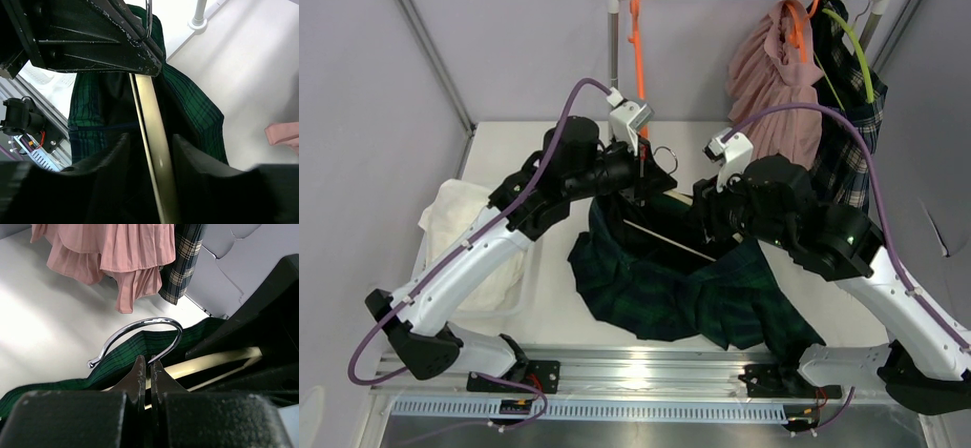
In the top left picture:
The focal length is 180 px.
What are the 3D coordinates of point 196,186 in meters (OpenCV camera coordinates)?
(0.019, 0.033, 0.075)

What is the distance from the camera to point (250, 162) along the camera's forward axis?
462 mm

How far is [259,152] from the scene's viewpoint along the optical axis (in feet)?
1.520

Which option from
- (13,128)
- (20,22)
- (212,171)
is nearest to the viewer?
(212,171)

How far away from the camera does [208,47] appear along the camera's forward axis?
54.9 cm

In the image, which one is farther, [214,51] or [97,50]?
[214,51]

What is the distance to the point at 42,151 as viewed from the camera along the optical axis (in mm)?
526

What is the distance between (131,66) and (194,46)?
481 millimetres

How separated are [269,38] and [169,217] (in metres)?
0.612

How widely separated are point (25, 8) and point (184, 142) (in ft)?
0.391

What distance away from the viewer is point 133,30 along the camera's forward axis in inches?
4.68

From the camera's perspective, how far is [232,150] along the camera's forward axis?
474 millimetres

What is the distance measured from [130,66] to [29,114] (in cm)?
45.7

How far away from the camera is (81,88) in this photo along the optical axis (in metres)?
0.235

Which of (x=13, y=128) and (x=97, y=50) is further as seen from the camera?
(x=13, y=128)

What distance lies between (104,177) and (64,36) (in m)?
0.092

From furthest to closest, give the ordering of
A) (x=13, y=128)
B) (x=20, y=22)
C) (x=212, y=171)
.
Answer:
(x=13, y=128), (x=20, y=22), (x=212, y=171)

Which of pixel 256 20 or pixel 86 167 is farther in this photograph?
pixel 256 20

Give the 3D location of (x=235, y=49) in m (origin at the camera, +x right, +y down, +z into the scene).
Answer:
(0.256, -0.187, 0.535)

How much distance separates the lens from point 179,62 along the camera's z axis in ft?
1.813

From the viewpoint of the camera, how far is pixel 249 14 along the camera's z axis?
553 mm

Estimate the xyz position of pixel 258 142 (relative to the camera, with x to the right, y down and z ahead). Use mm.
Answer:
(288, 87, 469)

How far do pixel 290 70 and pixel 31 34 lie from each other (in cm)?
61.9
